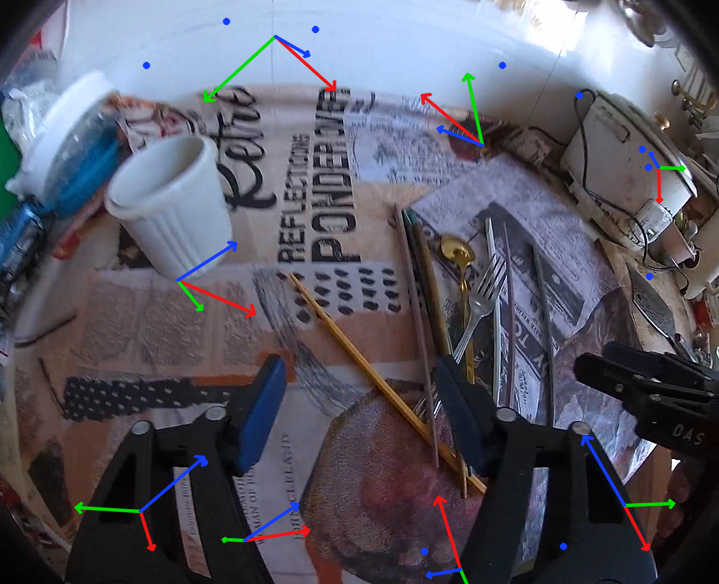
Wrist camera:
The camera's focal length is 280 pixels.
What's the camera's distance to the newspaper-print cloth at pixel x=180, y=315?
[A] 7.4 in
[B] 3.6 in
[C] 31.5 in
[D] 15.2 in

A

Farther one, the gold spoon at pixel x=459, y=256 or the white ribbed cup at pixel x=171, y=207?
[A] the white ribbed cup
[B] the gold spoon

B

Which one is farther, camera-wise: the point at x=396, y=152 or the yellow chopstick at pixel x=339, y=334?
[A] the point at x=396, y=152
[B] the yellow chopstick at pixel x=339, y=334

A

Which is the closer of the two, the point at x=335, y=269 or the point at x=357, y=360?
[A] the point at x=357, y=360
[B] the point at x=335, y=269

A

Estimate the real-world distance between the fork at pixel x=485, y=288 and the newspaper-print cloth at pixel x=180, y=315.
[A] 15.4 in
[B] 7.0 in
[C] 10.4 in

C

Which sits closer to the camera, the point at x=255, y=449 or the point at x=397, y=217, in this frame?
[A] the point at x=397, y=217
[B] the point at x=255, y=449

B

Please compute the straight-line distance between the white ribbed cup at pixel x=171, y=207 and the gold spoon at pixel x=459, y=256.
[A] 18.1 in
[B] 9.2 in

B

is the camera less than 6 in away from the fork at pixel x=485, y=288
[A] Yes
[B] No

B

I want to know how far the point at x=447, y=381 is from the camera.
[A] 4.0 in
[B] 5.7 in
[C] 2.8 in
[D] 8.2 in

A

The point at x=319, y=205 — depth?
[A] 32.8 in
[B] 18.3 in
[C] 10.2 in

C

